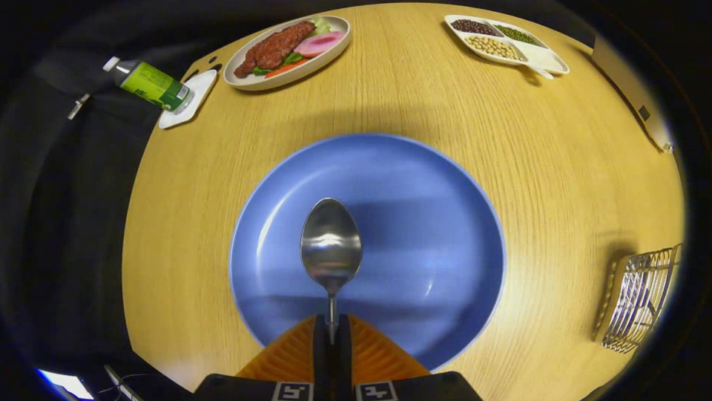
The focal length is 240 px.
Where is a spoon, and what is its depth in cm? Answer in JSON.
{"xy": [331, 243], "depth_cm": 13.6}
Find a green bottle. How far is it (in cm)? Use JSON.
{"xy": [169, 90], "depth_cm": 28.1}
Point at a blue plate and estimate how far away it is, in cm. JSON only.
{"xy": [423, 289], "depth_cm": 15.5}
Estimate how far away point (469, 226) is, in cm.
15.0
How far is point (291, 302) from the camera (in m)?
0.183
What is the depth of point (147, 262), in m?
0.289
